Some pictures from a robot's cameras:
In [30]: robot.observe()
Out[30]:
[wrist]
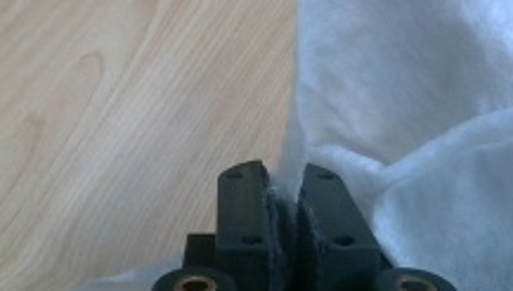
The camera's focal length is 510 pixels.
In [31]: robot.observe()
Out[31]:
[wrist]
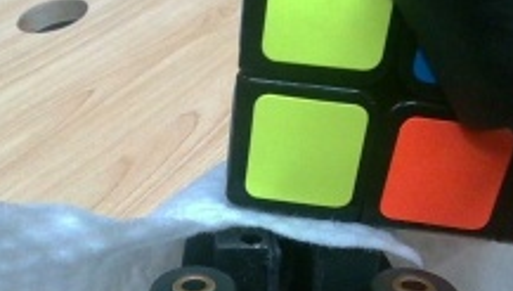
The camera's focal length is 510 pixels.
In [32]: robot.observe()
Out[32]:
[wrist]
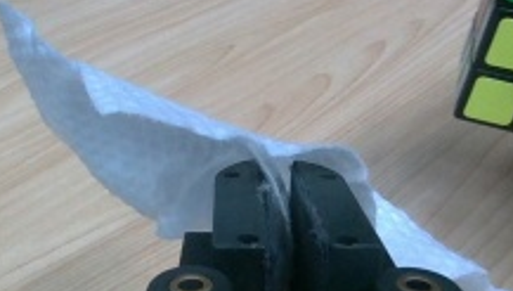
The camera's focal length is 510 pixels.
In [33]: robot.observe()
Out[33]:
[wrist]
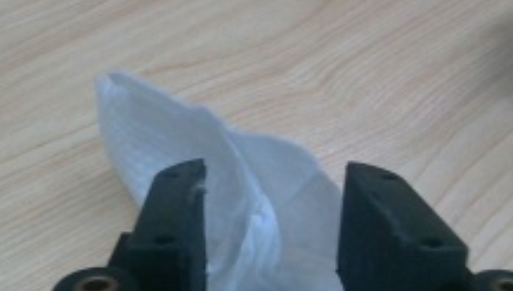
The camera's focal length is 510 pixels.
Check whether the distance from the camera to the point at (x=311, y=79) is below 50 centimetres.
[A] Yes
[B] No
[A] Yes
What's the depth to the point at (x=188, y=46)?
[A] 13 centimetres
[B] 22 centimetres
[B] 22 centimetres
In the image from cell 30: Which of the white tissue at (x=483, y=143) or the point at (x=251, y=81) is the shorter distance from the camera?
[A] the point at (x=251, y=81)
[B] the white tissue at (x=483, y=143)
[B] the white tissue at (x=483, y=143)
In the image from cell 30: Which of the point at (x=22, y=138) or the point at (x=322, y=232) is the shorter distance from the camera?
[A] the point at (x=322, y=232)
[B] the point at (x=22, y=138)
[A] the point at (x=322, y=232)
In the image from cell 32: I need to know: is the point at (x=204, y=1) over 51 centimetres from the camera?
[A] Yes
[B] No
[B] No
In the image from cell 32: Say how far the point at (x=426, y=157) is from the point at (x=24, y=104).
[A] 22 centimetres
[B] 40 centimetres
[A] 22 centimetres
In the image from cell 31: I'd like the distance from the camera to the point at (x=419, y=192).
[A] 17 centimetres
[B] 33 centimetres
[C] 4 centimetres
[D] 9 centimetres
[D] 9 centimetres
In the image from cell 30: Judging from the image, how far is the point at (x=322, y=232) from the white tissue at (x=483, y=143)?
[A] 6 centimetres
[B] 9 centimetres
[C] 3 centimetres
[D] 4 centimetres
[A] 6 centimetres
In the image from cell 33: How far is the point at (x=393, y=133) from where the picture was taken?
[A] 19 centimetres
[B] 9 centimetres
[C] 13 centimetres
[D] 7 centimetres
[A] 19 centimetres
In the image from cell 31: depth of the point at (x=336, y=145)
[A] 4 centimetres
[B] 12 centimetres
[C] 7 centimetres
[C] 7 centimetres
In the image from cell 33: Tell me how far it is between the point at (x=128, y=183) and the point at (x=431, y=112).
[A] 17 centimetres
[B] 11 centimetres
[B] 11 centimetres
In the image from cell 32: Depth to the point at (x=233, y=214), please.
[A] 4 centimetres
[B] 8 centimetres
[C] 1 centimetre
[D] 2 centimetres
[B] 8 centimetres
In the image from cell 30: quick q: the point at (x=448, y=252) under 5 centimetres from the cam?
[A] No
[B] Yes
[A] No
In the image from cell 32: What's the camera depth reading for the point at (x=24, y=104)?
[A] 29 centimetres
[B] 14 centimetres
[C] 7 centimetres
[A] 29 centimetres
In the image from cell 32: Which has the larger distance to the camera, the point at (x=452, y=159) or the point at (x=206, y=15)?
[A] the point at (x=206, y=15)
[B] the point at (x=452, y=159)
[A] the point at (x=206, y=15)
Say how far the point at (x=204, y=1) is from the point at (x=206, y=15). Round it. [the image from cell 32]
2 centimetres.
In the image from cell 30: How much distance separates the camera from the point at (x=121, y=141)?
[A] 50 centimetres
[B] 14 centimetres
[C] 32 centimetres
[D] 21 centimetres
[D] 21 centimetres
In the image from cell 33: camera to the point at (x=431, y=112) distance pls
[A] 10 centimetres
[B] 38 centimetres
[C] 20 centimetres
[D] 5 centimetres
[C] 20 centimetres
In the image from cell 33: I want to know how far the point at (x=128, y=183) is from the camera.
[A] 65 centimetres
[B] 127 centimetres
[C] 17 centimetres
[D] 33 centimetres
[C] 17 centimetres
